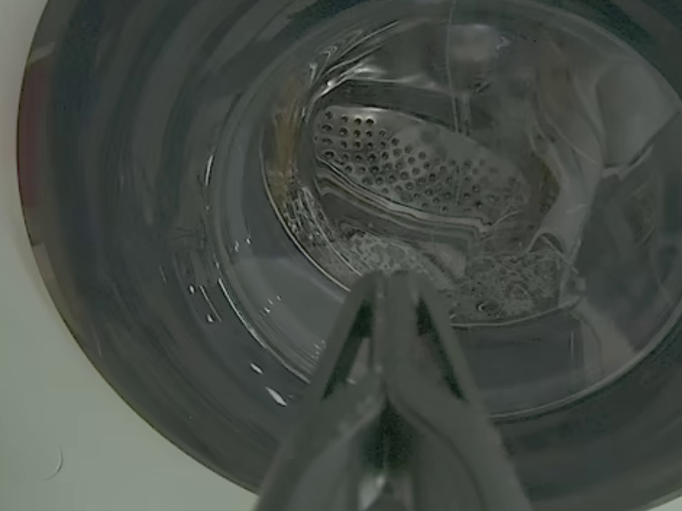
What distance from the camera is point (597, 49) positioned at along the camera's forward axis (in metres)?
0.356

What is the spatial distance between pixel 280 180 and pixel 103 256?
114 mm

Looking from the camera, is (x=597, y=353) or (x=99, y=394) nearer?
(x=597, y=353)

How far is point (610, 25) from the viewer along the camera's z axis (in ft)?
1.120

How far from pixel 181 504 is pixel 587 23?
50.1cm

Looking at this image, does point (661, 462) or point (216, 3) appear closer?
point (216, 3)

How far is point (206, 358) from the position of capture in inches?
18.71

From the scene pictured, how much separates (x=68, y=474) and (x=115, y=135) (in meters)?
0.358

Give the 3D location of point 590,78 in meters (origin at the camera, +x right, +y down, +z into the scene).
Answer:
(0.133, -0.094, 0.371)

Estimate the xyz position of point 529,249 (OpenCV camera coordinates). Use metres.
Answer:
(0.120, -0.003, 0.445)

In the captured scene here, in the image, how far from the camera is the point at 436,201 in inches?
17.55

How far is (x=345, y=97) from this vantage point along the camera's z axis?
41.4 cm

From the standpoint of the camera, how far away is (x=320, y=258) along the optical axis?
0.478 metres

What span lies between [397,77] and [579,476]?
0.298 m

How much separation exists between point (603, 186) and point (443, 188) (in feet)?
0.312

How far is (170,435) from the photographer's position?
0.503 m

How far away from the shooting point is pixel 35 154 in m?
0.391

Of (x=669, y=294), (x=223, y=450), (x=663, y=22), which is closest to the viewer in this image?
(x=663, y=22)

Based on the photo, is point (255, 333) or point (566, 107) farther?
point (255, 333)

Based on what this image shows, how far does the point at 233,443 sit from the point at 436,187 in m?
0.233

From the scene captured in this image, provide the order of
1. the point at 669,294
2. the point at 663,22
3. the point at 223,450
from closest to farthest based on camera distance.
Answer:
the point at 663,22, the point at 669,294, the point at 223,450

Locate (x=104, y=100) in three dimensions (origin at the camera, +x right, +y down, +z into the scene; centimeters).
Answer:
(-12.2, -8.0, 37.5)

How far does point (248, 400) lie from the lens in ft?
1.626
